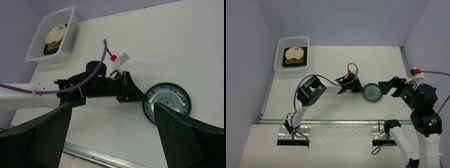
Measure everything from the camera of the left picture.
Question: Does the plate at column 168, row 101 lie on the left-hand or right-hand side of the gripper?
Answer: right

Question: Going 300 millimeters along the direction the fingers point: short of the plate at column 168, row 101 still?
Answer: no

